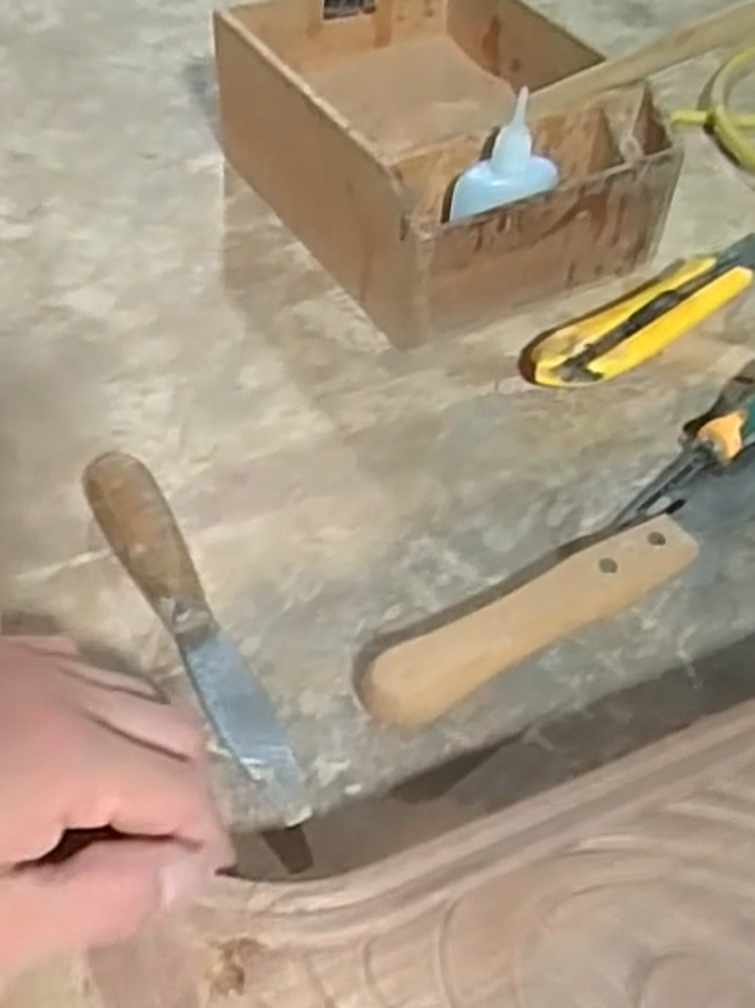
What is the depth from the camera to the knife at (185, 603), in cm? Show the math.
Edge pixels: (101, 454), (289, 789)
True size across the view ~ 14.2 cm
Size in the image = sqrt((289 - 101)**2 + (789 - 454)**2) = 384 px
Focal length ~ 1060 px
Distance = focal length * true size / size in the image = 1060 * 14.2 / 384 = 39.2 cm
